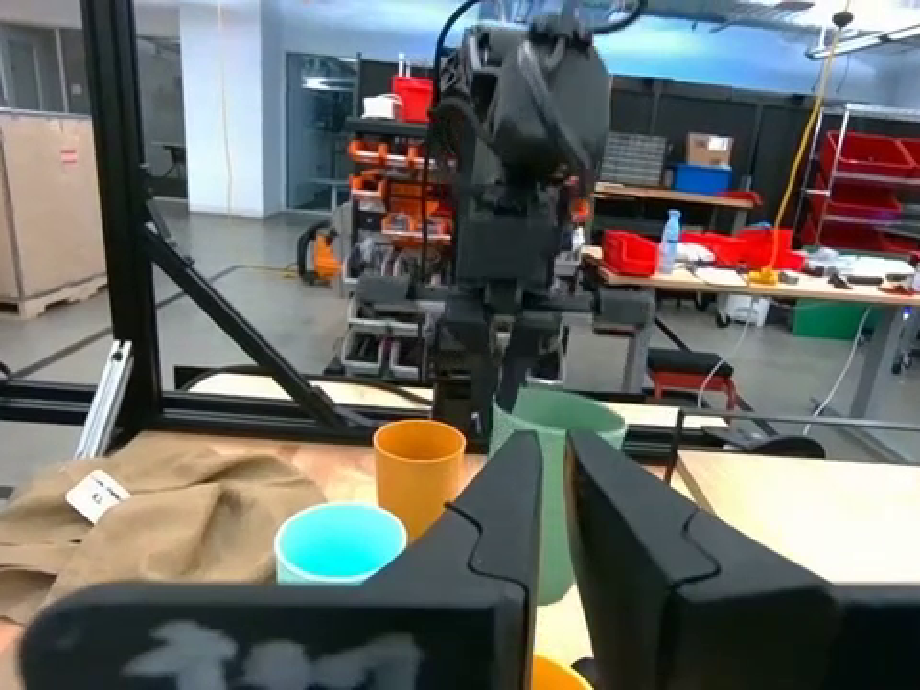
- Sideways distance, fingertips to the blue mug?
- 11.7 centimeters left.
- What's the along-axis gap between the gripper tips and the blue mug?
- About 26.7 centimeters.
